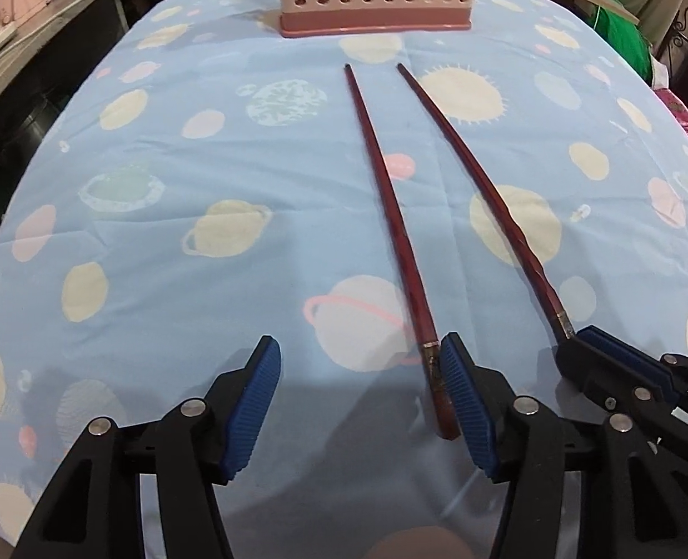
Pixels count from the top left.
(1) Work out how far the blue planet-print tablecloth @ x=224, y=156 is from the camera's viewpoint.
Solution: 17.9 cm
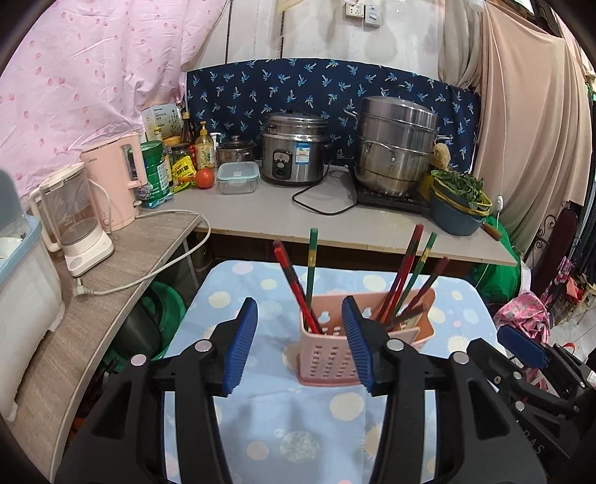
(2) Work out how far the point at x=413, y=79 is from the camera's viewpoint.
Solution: 74.3 cm
